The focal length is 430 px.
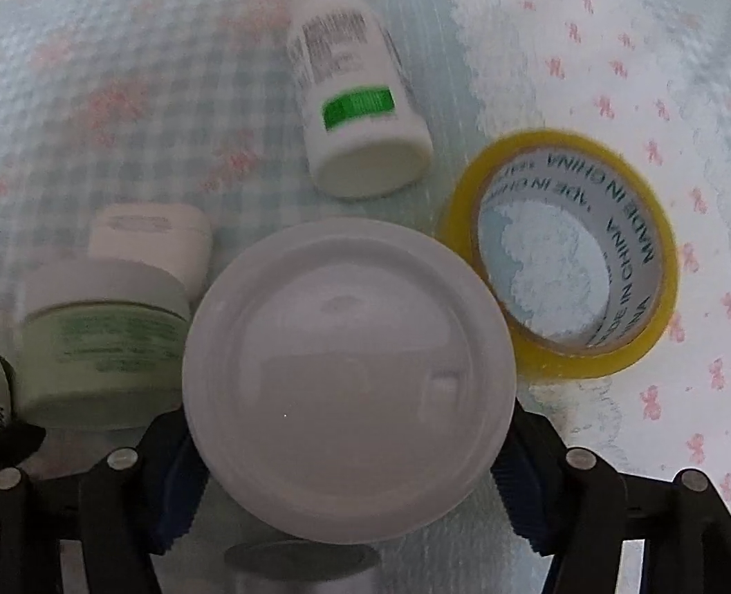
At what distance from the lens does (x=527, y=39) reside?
0.640 ft

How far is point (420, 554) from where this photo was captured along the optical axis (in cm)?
13.4

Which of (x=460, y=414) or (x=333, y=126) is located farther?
(x=333, y=126)

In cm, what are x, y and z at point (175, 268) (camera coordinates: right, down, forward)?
(-7.4, -1.0, 15.5)

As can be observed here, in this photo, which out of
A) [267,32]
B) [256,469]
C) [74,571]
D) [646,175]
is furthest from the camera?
[267,32]

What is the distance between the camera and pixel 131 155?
174mm

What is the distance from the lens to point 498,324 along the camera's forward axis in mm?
89

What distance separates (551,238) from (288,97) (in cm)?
13.6

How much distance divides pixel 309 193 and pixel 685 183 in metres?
0.196

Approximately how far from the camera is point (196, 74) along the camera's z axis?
187 mm

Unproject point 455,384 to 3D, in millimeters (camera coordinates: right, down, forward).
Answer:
(19, 18, 87)

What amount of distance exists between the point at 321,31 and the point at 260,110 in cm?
5.0

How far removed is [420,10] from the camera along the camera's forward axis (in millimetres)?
200

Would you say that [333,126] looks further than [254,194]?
No

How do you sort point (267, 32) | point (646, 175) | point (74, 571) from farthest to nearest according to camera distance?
1. point (267, 32)
2. point (646, 175)
3. point (74, 571)

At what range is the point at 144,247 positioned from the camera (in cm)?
15.5

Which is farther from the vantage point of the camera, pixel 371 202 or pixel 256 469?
pixel 371 202

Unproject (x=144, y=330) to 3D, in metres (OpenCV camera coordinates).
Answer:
(-0.067, 0.011, 0.118)

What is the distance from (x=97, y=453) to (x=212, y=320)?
0.109m

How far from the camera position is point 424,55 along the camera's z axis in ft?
0.622

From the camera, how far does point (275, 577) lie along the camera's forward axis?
102 millimetres

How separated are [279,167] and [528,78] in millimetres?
135

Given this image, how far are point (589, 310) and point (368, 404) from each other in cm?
11.9
